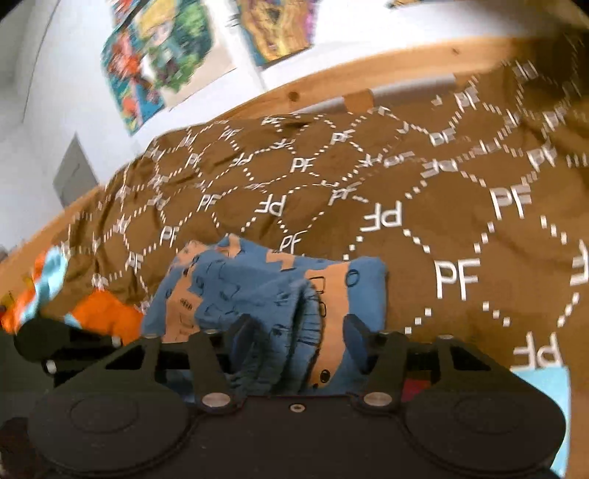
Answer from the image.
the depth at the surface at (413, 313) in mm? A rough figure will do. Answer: about 160mm
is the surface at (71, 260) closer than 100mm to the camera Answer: no
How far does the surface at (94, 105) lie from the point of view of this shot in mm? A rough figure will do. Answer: about 726mm
